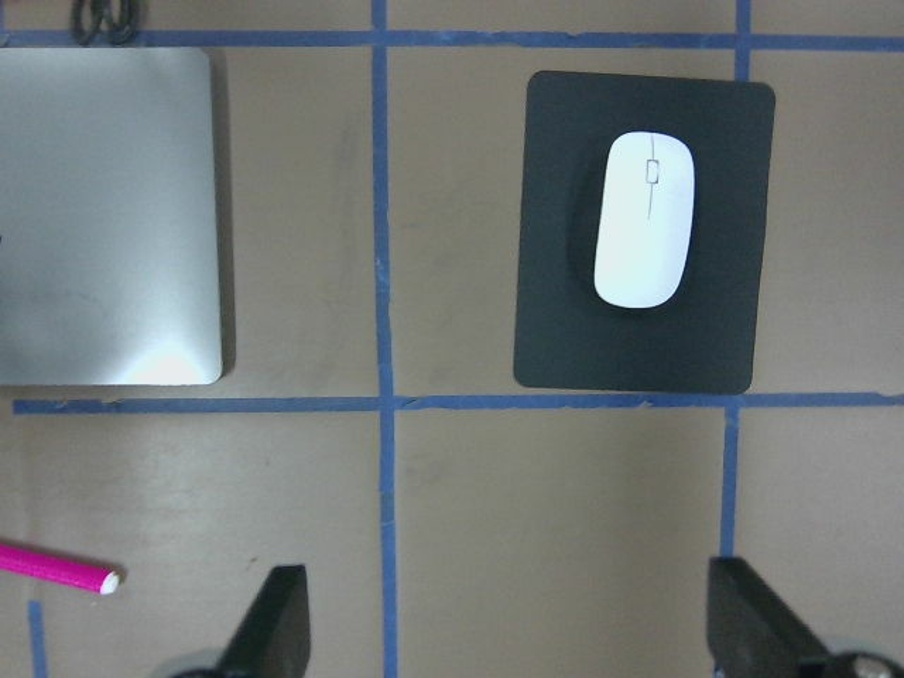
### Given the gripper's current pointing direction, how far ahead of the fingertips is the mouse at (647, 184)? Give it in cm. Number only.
27.2

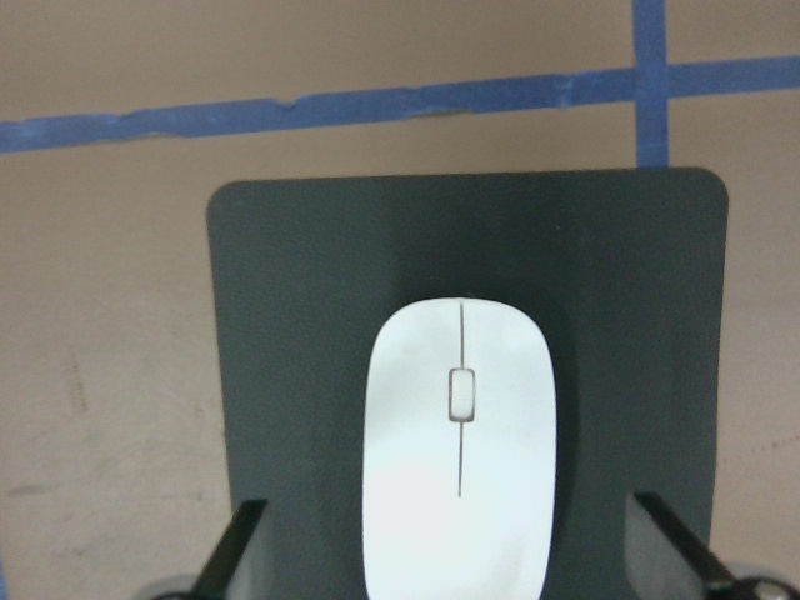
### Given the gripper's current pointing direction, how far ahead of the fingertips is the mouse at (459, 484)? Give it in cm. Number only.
1.7

